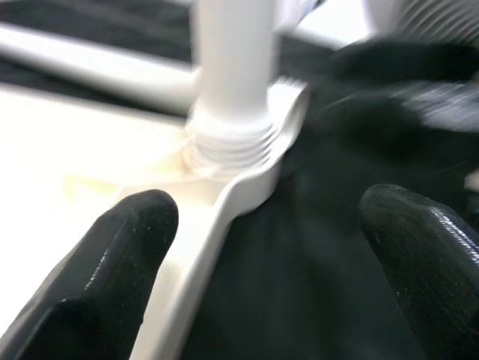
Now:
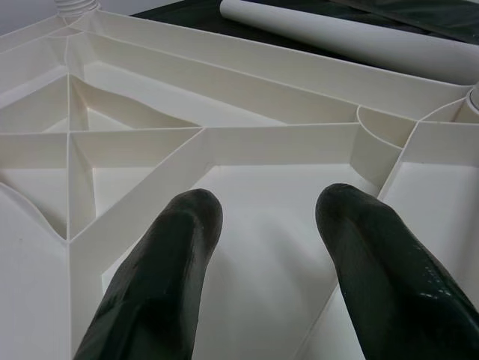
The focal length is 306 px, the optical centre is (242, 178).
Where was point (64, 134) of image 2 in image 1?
out of view
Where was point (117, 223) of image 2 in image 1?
out of view
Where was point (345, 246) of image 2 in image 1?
on the gripper
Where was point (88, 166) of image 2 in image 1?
out of view
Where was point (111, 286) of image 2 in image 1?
on the gripper
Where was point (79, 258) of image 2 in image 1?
out of view
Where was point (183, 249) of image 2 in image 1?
on the gripper
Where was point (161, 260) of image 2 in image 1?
on the gripper
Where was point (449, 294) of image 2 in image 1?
on the gripper
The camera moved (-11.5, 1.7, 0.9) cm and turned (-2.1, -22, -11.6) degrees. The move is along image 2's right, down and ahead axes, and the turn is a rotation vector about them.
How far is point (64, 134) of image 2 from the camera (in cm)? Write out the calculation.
Same point in image 1: out of view, so can't triangulate
Depth by eye ~ 19.7 cm
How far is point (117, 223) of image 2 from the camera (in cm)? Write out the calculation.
Same point in image 1: out of view, so can't triangulate
Depth by eye ~ 15.3 cm
